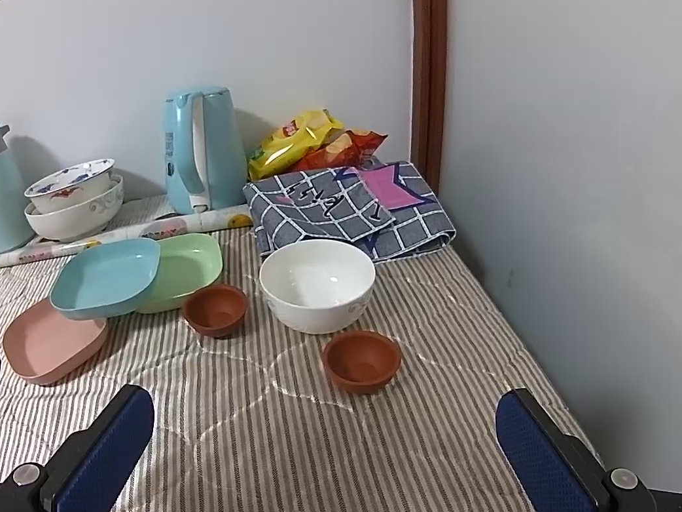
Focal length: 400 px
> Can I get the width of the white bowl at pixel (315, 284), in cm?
11.7 cm
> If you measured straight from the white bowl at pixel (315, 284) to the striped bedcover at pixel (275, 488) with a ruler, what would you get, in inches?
9.3 in
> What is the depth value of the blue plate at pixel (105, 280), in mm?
458 mm
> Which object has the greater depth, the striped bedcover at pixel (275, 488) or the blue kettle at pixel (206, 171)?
the blue kettle
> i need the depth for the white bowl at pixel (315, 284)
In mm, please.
463 mm
